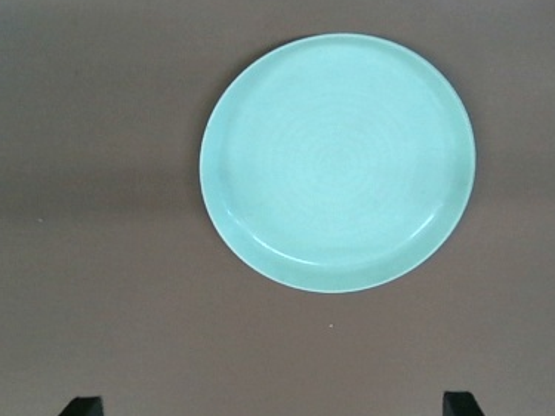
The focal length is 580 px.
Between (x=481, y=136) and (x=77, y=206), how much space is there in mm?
288

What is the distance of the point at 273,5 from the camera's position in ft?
1.17

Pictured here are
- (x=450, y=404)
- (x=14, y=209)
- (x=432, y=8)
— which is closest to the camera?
(x=450, y=404)

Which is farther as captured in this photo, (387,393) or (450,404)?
(387,393)

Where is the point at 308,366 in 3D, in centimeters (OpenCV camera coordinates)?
(2.6, 12.9, 47.0)

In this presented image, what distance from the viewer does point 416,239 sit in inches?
16.51

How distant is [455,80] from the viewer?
1.229 ft

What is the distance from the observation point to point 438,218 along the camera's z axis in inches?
16.19

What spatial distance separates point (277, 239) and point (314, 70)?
0.12 metres

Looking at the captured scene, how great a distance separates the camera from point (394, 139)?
39.0cm

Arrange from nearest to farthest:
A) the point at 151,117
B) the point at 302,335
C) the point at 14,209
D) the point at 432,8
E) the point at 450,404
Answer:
1. the point at 450,404
2. the point at 432,8
3. the point at 151,117
4. the point at 14,209
5. the point at 302,335

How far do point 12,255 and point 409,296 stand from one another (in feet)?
0.97

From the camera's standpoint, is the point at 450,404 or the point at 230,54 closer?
the point at 450,404

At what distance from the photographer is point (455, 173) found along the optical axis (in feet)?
1.31

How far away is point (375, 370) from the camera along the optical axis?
0.47 meters

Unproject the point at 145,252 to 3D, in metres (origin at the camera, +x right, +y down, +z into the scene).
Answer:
(-0.096, 0.032, 0.428)

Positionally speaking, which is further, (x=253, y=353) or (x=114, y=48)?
(x=253, y=353)

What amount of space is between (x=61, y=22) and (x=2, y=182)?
0.12 metres

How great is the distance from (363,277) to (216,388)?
158 mm

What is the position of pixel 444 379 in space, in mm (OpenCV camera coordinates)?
(140, 144, 476)

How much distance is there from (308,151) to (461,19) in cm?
13.2

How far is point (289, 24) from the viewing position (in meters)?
0.36

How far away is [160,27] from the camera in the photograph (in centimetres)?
36.2
